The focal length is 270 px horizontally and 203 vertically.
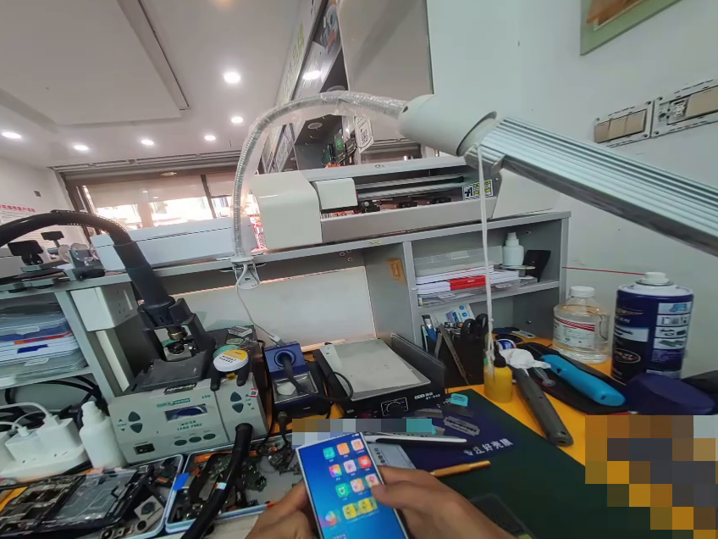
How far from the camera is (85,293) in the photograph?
312 mm

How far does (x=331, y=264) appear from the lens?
62.7 cm

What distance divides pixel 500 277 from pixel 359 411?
0.39 metres

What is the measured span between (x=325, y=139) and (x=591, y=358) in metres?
1.99

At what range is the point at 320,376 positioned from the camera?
48.4cm

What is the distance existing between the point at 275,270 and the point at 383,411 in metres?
0.40

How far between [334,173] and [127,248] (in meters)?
0.33

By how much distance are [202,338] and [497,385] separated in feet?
1.51

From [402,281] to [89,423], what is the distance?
1.778 ft

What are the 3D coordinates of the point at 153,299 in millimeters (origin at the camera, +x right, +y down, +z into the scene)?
(-286, 56, 325)

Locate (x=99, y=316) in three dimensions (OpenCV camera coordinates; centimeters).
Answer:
(-37.6, 9.2, 32.3)

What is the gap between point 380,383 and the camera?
44.5 centimetres

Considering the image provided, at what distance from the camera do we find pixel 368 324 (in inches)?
27.10

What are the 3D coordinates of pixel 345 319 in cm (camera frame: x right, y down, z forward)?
(-3.8, 16.2, 67.1)

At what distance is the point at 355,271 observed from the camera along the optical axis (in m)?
0.65

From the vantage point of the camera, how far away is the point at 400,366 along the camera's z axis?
48.9 cm

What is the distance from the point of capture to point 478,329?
486 millimetres

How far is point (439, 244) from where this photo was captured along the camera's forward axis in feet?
1.86
